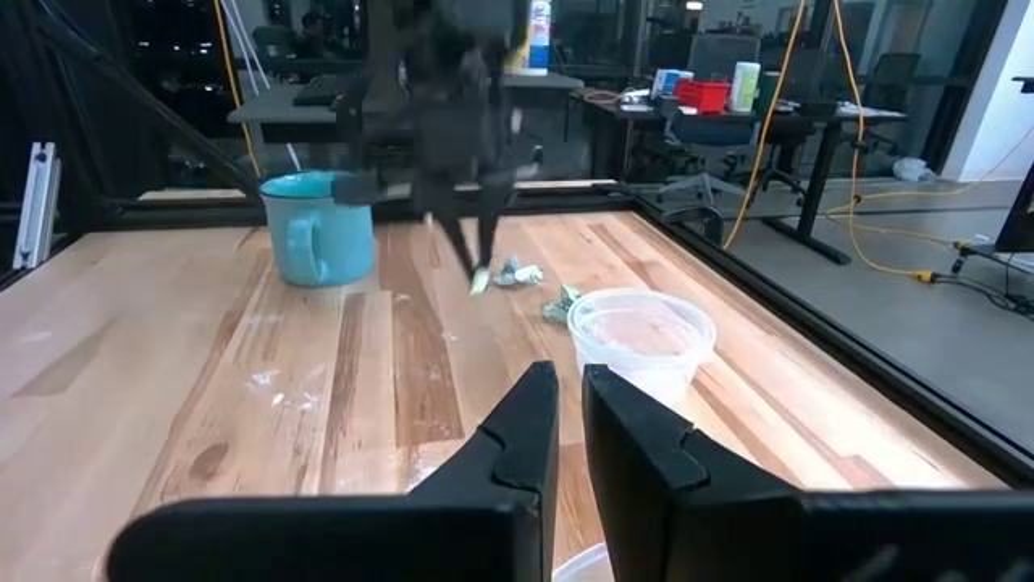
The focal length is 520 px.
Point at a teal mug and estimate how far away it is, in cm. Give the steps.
Pixel: (320, 231)
Endpoints: (272, 238), (370, 218)
Span in the image = sqrt((370 - 272)**2 + (238 - 218)**2) = 100 px
Physical span ~ 9.4 cm
Depth = focal length * physical span / span in the image = 520 * 9.4 / 100 = 48.9 cm
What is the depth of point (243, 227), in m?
0.667
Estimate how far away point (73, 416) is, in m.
0.340
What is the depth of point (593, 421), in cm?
9.1
